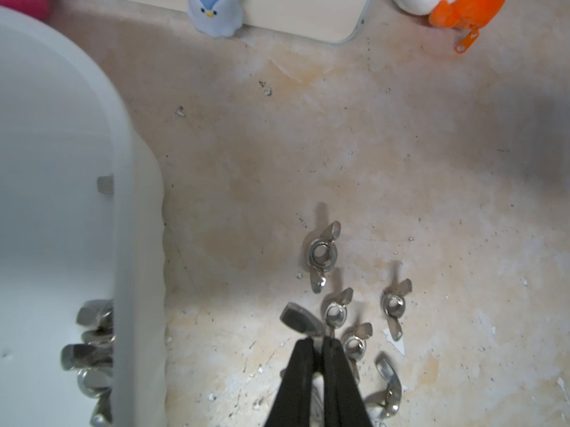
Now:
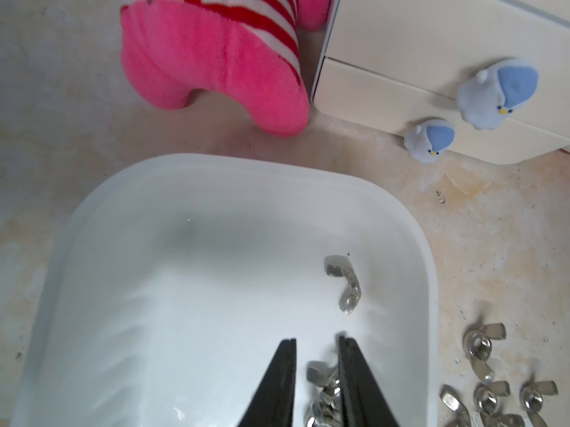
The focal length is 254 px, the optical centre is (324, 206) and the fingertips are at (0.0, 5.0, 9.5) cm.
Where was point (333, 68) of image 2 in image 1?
out of view
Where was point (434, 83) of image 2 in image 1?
out of view
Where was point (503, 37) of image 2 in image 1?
out of view
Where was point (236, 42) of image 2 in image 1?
out of view
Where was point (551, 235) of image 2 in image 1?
[412, 121]
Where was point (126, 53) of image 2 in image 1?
out of view
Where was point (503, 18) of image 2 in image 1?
out of view
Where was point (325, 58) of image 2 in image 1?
out of view
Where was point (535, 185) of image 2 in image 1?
[390, 66]
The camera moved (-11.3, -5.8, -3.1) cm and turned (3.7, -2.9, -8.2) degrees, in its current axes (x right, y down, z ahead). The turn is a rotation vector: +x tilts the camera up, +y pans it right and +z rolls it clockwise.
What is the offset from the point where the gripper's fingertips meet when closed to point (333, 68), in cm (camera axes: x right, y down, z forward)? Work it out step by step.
In image 1: out of view, so can't triangulate
Depth by eye ~ 14.1 cm
Right of the camera ~ 0.5 cm
Down from the camera ~ -7.2 cm
Offset = (right, down, depth) - fingertips = (0.5, -7.2, 14.1) - (0.0, 5.0, 9.5) = (0.5, -12.2, 4.6) cm
Between the fingers? no
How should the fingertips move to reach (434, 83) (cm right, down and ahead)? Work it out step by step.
In image 1: out of view, so can't triangulate
Depth by eye ~ 13.9 cm
Right of the camera ~ 6.1 cm
Down from the camera ~ -6.3 cm
Offset = (right, down, depth) - fingertips = (6.1, -6.3, 13.9) - (0.0, 5.0, 9.5) = (6.1, -11.3, 4.4) cm
Between the fingers? no
